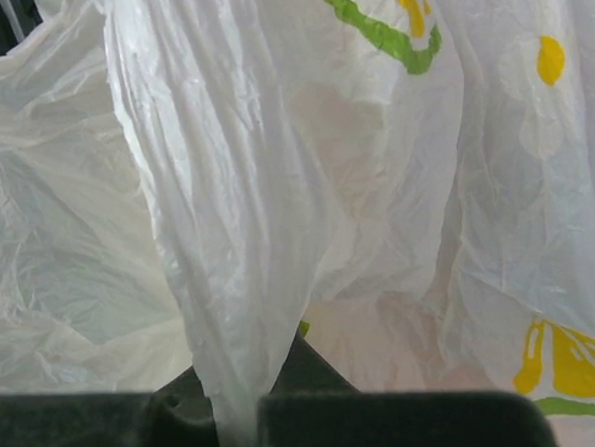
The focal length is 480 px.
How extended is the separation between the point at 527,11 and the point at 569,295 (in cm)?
12.3

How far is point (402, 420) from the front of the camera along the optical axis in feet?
0.105

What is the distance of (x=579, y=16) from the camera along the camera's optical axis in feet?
0.688

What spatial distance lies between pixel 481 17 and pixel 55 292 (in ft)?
0.714

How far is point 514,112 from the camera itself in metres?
0.204

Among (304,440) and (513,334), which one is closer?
(304,440)

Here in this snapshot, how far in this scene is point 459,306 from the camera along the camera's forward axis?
0.653 feet

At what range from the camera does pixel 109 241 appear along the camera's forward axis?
0.201 m

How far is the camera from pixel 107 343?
19.2 cm

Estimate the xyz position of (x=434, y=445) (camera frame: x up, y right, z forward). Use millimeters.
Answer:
(-15, 9, 31)

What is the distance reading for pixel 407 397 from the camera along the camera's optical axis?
0.033 meters

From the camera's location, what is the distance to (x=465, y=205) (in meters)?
0.207

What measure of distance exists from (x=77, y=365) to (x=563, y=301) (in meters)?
0.199

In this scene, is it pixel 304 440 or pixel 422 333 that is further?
pixel 422 333

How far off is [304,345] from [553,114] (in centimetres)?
15.9

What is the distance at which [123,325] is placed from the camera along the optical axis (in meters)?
0.194

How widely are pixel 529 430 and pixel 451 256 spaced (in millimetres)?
177

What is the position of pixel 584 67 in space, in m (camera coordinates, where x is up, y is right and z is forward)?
(0.066, 0.122, 0.207)

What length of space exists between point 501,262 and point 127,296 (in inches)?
6.13

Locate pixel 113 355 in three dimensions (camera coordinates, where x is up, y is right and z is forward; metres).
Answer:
(-0.053, -0.075, 0.190)

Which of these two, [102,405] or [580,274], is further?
[580,274]
